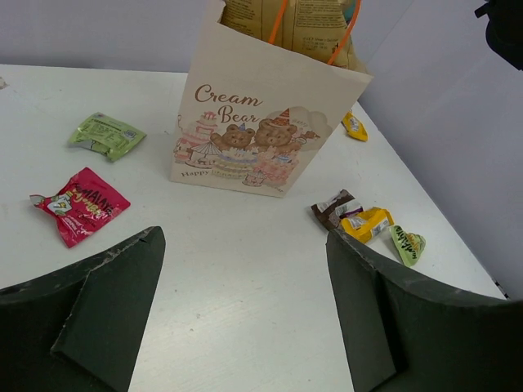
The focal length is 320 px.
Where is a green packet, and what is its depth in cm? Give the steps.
Pixel: (107, 135)
Opposite edges: (78, 126), (133, 148)
Span in the image = sqrt((133 - 78)^2 + (148 - 126)^2) = 59 px
Actual span: about 9.0 cm
Distance = focal length * actual span / span in the image = 320 * 9.0 / 59 = 48.8 cm
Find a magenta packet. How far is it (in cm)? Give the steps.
Pixel: (80, 205)
Opposite edges: (55, 220), (106, 182)
Span in the image = sqrt((106 - 55)^2 + (220 - 182)^2) = 64 px
Actual span: about 9.2 cm
Distance = focal length * actual span / span in the image = 320 * 9.2 / 64 = 46.0 cm
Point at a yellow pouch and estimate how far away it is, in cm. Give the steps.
Pixel: (368, 224)
Opposite edges: (363, 211), (372, 238)
Span in the image = sqrt((372 - 363)^2 + (238 - 211)^2) = 28 px
Actual span: about 5.8 cm
Distance = focal length * actual span / span in the image = 320 * 5.8 / 28 = 66.3 cm
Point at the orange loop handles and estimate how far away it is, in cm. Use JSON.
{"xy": [278, 24], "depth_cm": 35.0}
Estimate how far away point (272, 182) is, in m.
0.558
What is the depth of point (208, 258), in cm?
47.9
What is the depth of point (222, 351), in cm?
41.5
